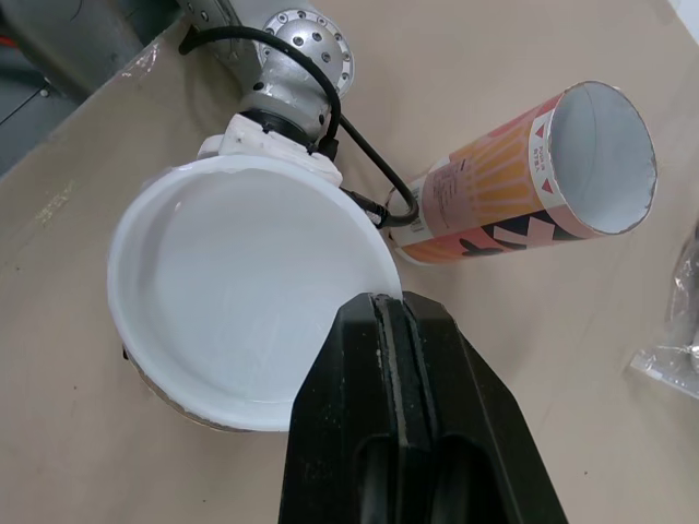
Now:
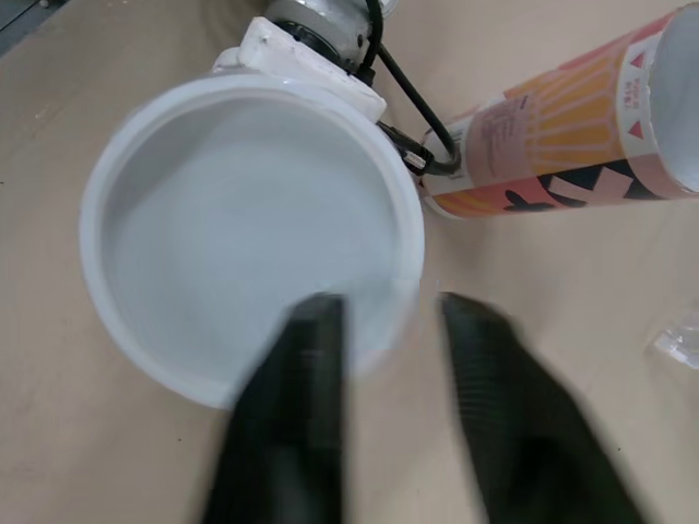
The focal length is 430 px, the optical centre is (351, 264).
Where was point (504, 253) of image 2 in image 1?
[473, 292]
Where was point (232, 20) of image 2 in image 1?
[215, 109]
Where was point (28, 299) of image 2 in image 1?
[41, 369]
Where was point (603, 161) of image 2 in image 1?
[528, 211]
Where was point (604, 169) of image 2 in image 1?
[531, 218]
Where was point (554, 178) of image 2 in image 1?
[495, 227]
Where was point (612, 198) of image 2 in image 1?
[546, 240]
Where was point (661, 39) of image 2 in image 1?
[554, 115]
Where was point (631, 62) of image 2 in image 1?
[536, 133]
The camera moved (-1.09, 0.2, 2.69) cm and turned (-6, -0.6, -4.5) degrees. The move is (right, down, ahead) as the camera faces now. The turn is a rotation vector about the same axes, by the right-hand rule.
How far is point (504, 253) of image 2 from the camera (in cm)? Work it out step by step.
Same point in image 1: (473, 292)
Lens distortion: small
With the camera's turn undone = (473, 292) rotated by (6, 0.6, 4.5) degrees = (477, 257)
Shift in x = 477 − 504 = -27 px
Pixels from centre = 477 − 351 = 126 px
Depth = (focal length × move right − pixels from centre × move ahead) ÷ shift = (430 × (-1.09) − 126 × 2.69) ÷ (-27) = (-468.7 − 338.94) ÷ (-27) = -807.64 ÷ (-27) = 29.9 cm
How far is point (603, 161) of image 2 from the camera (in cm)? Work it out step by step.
Same point in image 1: (528, 211)
Lens distortion: small
With the camera's turn undone = (528, 211) rotated by (6, 0.6, 4.5) degrees = (542, 179)
Shift in x = 542 − 603 = -61 px
Pixels from centre = 542 − 351 = 191 px
Depth = (focal length × move right − pixels from centre × move ahead) ÷ shift = (430 × (-1.09) − 191 × 2.69) ÷ (-61) = (-468.7 − 513.79) ÷ (-61) = -982.49 ÷ (-61) = 16.1 cm
